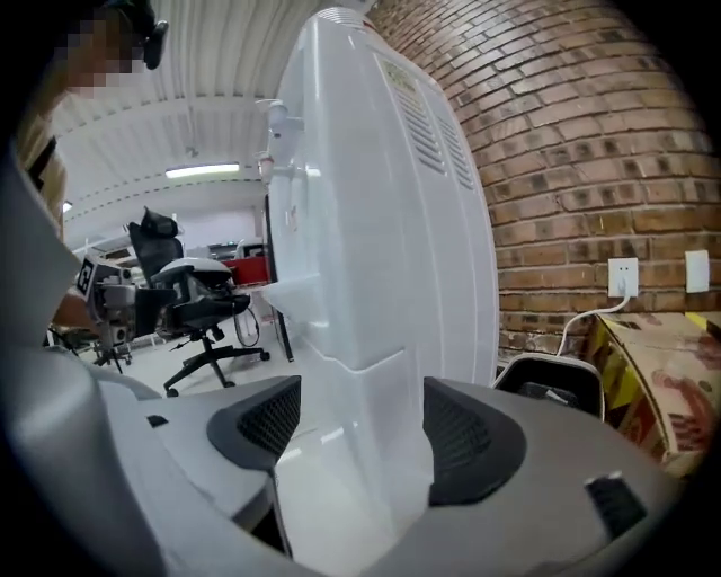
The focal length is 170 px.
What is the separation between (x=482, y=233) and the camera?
195mm

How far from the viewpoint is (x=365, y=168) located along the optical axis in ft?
0.325

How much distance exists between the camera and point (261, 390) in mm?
60

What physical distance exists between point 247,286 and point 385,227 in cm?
143.8

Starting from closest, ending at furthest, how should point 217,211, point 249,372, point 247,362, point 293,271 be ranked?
point 293,271, point 249,372, point 247,362, point 217,211

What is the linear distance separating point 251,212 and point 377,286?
4409mm

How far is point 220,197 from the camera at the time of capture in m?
2.643

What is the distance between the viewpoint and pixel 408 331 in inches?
4.62

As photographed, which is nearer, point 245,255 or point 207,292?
point 207,292

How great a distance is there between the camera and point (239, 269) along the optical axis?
114.6 cm

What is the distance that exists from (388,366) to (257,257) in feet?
4.769

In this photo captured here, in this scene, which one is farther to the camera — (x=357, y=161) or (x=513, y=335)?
(x=513, y=335)

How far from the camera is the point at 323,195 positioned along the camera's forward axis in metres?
0.089

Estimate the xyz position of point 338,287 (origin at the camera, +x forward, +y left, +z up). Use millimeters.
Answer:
(96, 14, 2)

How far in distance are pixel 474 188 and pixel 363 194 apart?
0.207m

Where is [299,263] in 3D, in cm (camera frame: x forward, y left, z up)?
(26.6, 10.4, 4.5)

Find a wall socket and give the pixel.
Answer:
[621, 277]

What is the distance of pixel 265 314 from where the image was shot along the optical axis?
1416 millimetres
